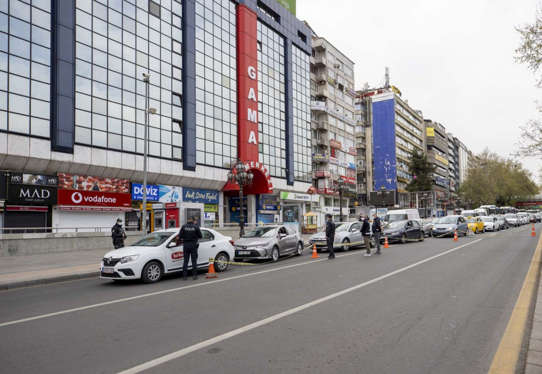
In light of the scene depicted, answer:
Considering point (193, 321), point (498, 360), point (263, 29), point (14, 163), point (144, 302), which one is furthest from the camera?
point (263, 29)

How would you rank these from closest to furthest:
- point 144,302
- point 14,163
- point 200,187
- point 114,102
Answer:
point 144,302 → point 14,163 → point 114,102 → point 200,187

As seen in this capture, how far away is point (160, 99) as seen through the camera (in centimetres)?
3391

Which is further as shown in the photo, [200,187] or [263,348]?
[200,187]

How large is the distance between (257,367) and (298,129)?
49494 mm

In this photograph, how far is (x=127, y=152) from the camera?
3086 cm

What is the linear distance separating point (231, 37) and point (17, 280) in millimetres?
35673

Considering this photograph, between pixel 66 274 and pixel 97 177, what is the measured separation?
1843 centimetres

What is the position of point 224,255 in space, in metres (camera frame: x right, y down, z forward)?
(-1.50, 2.21, 13.22)

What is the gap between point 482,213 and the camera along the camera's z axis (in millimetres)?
49594

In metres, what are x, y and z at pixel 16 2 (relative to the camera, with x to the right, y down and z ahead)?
(-15.55, -11.23, 24.92)

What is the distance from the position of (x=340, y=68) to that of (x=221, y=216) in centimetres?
3885

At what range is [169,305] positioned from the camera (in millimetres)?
7641

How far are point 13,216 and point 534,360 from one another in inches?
1099

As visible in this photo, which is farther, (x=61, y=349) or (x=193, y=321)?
(x=193, y=321)

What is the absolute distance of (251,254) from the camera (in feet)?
50.5

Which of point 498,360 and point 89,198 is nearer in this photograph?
point 498,360

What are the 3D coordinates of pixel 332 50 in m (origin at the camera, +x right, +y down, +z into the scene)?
(9.89, -21.96, 65.56)

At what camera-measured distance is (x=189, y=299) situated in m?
8.23

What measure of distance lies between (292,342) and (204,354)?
112cm

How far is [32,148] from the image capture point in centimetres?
2528

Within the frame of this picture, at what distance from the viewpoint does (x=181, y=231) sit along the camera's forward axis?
11180 millimetres

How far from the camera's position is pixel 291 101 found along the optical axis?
51031mm
